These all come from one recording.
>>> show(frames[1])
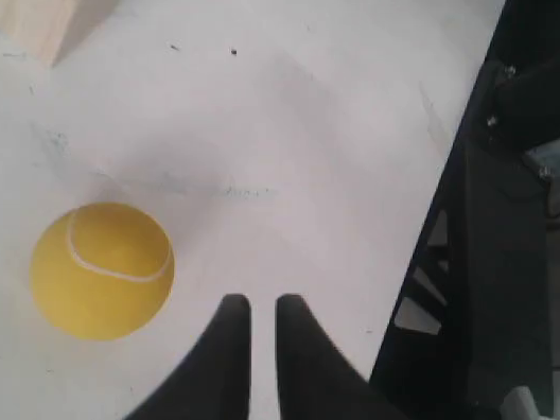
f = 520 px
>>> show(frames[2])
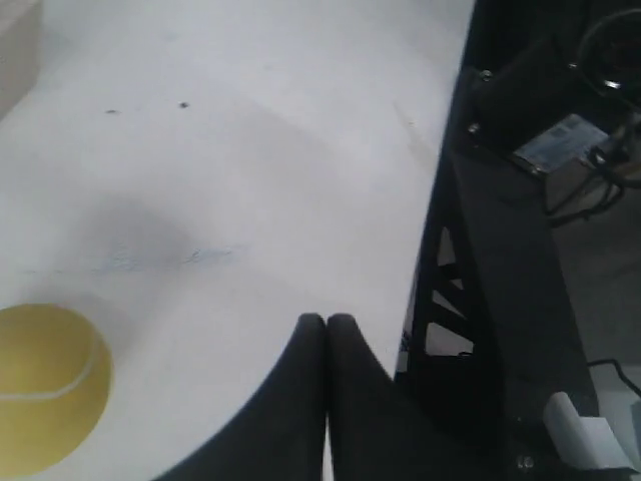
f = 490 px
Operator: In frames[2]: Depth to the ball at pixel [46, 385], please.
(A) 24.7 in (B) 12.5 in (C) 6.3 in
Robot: (C) 6.3 in
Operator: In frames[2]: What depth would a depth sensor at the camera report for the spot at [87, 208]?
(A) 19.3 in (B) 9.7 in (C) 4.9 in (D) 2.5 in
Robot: (B) 9.7 in
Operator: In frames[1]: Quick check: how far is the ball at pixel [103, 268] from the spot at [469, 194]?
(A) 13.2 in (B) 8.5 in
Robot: (A) 13.2 in
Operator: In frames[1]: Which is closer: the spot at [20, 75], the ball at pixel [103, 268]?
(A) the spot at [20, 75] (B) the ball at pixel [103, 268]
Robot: (B) the ball at pixel [103, 268]
